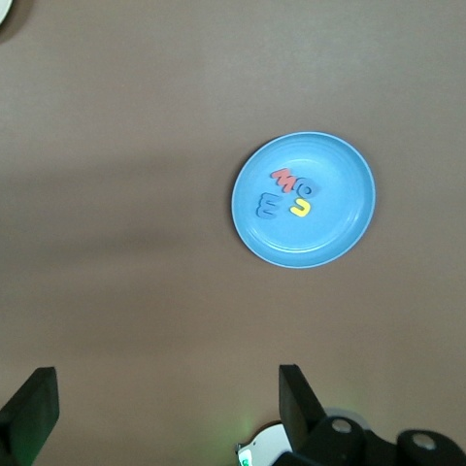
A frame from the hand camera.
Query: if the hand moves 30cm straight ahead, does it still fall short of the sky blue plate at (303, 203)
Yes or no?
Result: yes
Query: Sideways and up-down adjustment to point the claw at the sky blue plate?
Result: right by 17.2cm, then up by 6.0cm
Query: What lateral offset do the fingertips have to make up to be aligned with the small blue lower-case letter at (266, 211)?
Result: right by 12.0cm
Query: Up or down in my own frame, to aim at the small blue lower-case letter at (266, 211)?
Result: up
